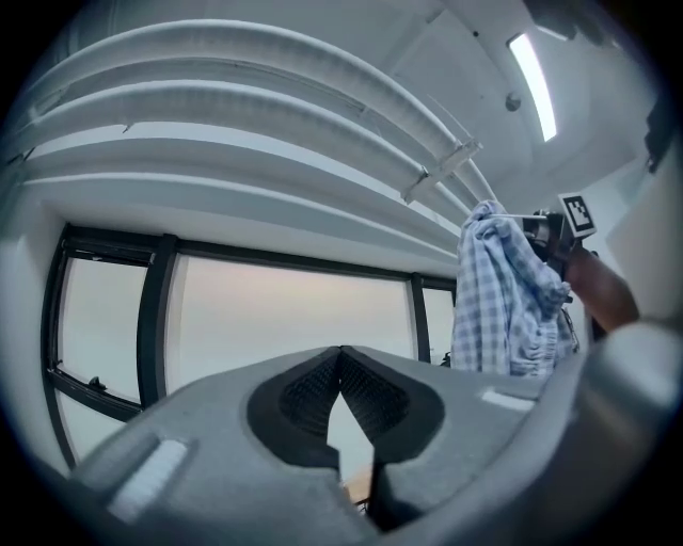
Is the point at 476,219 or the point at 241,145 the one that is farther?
the point at 241,145

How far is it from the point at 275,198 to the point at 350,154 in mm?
352

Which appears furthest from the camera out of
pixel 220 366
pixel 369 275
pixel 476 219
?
pixel 369 275

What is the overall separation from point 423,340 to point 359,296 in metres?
0.683

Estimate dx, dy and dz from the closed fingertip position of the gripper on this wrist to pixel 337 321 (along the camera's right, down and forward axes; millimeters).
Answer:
(-34, 258, 854)

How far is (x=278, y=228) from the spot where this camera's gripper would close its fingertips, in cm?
61.4

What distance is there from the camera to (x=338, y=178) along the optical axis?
26.34 inches

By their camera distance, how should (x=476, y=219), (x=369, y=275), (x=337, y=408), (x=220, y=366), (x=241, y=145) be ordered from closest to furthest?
(x=476, y=219) → (x=241, y=145) → (x=220, y=366) → (x=337, y=408) → (x=369, y=275)

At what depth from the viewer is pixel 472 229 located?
0.618 feet

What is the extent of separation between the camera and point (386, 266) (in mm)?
1131

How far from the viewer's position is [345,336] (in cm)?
95.5

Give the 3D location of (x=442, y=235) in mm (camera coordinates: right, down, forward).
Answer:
(811, -292, 1166)

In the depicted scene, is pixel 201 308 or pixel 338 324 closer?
pixel 201 308

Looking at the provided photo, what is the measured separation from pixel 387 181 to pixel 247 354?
1053 mm

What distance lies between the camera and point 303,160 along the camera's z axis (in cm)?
57.6

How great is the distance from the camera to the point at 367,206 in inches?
33.39

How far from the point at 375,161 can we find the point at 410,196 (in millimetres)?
271

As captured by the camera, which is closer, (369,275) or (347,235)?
(347,235)

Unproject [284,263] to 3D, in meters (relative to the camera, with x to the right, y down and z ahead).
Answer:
(-0.317, -0.039, 0.857)

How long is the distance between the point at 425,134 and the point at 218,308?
3.783ft

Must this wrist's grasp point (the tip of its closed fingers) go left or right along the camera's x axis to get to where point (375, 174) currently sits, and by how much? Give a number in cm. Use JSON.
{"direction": "right", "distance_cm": 13.1}

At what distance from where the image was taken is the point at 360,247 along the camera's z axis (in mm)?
825

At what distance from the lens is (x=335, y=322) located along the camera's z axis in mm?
956

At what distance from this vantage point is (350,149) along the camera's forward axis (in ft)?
1.658

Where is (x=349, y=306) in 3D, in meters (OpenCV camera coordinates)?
(0.049, 0.233, 1.038)

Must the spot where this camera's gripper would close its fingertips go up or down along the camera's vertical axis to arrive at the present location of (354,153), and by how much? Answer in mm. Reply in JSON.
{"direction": "up", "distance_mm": 491}

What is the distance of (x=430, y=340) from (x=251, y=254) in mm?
1525
